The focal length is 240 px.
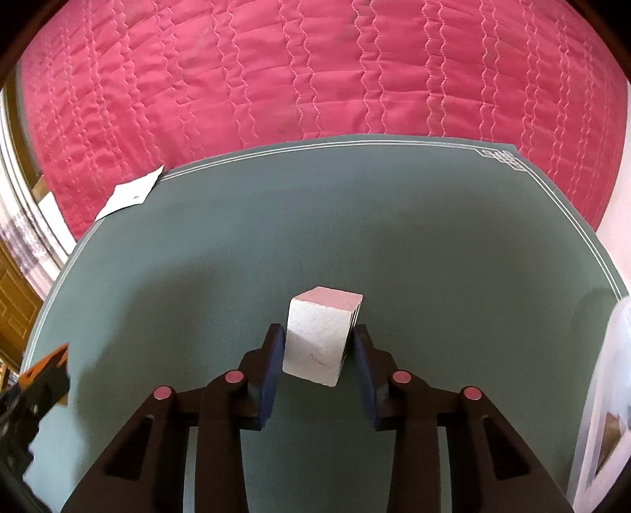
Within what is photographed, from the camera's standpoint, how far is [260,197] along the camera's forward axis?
0.241 meters

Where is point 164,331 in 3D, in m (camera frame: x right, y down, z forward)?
(-0.110, 0.046, 0.148)

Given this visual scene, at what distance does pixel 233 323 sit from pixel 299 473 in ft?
0.325

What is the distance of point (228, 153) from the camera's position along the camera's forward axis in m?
0.353

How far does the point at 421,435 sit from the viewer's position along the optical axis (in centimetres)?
4.9

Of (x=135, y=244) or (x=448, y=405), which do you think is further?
(x=135, y=244)

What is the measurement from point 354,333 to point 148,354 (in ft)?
0.469

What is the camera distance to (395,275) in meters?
0.156

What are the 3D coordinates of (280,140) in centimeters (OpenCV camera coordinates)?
(-5.5, -19.9, 34.3)

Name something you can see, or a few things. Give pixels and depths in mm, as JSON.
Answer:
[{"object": "white cube", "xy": [317, 339], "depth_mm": 110}]

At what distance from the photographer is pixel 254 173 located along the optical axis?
0.281 m

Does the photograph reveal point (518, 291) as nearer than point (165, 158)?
Yes

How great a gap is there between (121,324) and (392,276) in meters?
0.221

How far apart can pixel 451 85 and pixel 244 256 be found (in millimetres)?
379

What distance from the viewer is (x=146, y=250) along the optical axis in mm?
215

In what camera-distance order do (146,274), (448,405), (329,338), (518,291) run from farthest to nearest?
(146,274) → (518,291) → (329,338) → (448,405)

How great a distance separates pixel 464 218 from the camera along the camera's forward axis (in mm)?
185

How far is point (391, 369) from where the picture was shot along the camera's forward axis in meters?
0.082
